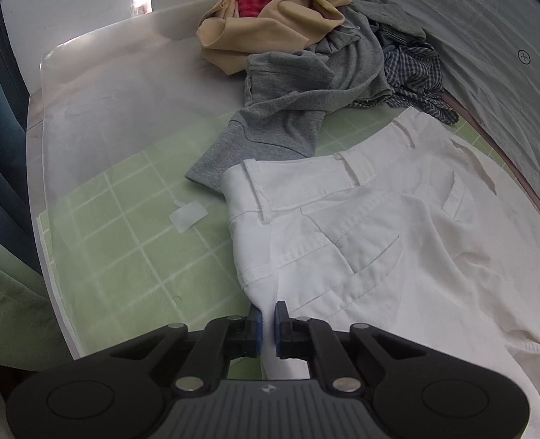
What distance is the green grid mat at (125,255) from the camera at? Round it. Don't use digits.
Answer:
nineteen centimetres
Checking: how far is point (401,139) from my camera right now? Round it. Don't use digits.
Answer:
twenty-eight centimetres
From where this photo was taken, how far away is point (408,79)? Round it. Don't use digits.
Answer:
thirty-nine centimetres
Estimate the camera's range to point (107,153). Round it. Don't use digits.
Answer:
twenty-five centimetres
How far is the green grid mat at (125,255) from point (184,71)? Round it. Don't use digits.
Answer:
twenty-nine centimetres
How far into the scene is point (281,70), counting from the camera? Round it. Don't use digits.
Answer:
twenty-eight centimetres
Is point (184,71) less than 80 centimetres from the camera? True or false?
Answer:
true
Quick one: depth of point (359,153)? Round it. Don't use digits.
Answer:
twenty-five centimetres
